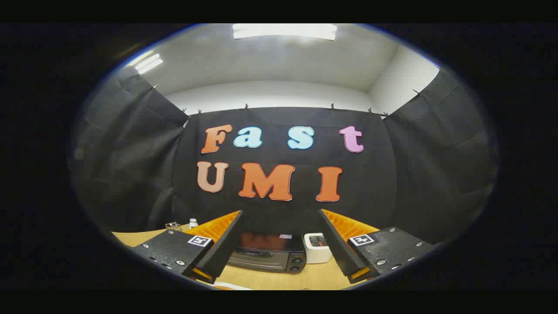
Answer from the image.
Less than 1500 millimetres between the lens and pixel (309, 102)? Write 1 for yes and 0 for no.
0

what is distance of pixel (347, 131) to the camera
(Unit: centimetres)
90.7

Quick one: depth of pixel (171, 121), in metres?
0.858

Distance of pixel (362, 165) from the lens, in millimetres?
830

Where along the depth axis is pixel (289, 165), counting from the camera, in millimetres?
851

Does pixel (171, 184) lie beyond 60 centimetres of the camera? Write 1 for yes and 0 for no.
1

